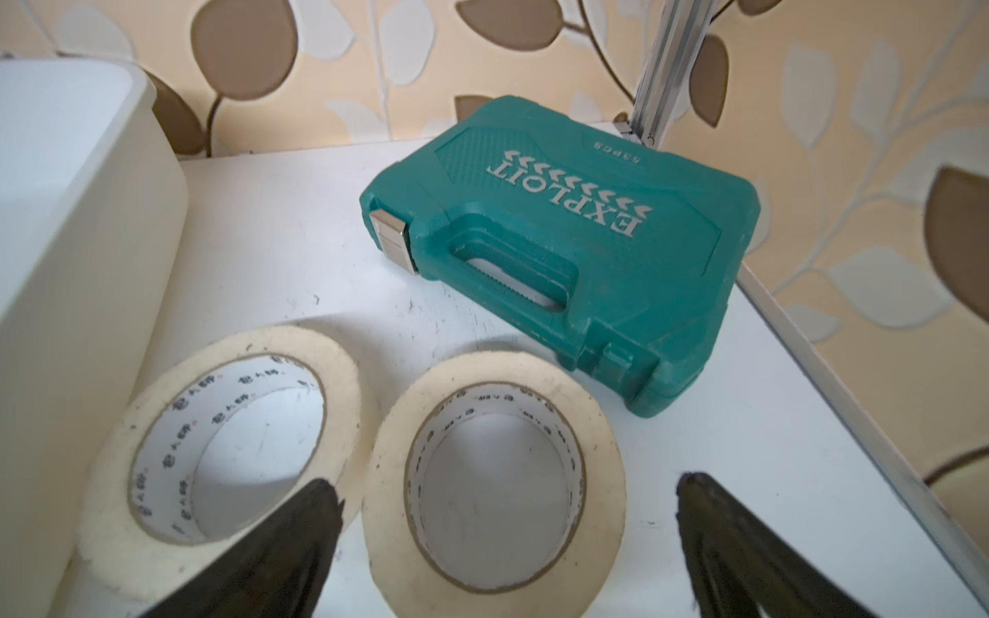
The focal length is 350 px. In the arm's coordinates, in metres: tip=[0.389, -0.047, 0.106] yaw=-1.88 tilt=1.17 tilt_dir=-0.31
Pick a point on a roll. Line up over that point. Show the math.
Roll: at (601, 444)
Going straight down, the gripper lands at: (496, 551)
Error right in the image ≈ 0.049 m
Error up in the image ≈ 0.035 m
Image right, in the arm's axes = (cos(yaw), sin(yaw)) = (cos(-1.88), sin(-1.88)) = (-0.304, -0.953)
Image up, in the arm's axes = (-sin(yaw), cos(yaw)) = (0.953, -0.304)
Move = error right · image right + error up · image up = 0.049 · (-0.304, -0.953) + 0.035 · (0.953, -0.304) = (0.018, -0.057) m
Goal = tip + move = (0.389, -0.047) + (0.018, -0.057) = (0.407, -0.104) m
Distance to move = √(0.018² + (-0.057)²) = 0.060 m
Lined up to begin with (within 0.02 m)? 0.060 ≥ 0.02, so no
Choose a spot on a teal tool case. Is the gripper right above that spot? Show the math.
Teal tool case: at (562, 236)
Going straight down, the gripper lands at: (496, 551)
Error right in the image ≈ 0.038 m
Error up in the image ≈ 0.148 m
Image right, in the arm's axes = (cos(yaw), sin(yaw)) = (cos(-1.88), sin(-1.88)) = (-0.304, -0.953)
Image up, in the arm's axes = (-sin(yaw), cos(yaw)) = (0.953, -0.304)
Move = error right · image right + error up · image up = 0.038 · (-0.304, -0.953) + 0.148 · (0.953, -0.304) = (0.129, -0.081) m
Goal = tip + move = (0.389, -0.047) + (0.129, -0.081) = (0.518, -0.128) m
Distance to move = √(0.129² + (-0.081)²) = 0.152 m
Lined up (within 0.02 m)? 0.152 ≥ 0.02, so no
